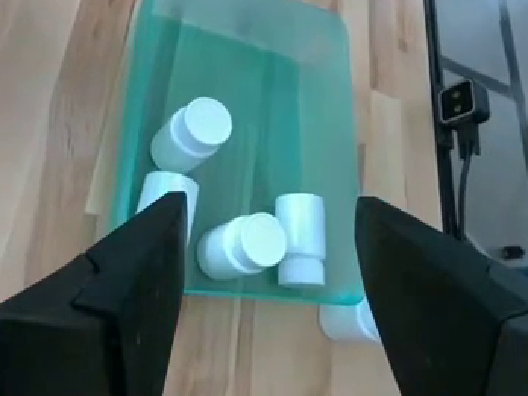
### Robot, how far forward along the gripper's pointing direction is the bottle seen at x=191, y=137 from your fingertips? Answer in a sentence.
In the gripper's forward direction, the gap from the tips to the bottle seen at x=191, y=137 measures 217 millimeters.

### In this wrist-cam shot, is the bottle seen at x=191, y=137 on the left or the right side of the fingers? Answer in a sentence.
To center on the bottle seen at x=191, y=137, the arm must translate left.

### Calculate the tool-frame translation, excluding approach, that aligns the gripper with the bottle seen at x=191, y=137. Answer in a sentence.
To center the bottle seen at x=191, y=137 on the tool axis, the gripper moves 40 millimeters left and 59 millimeters down.

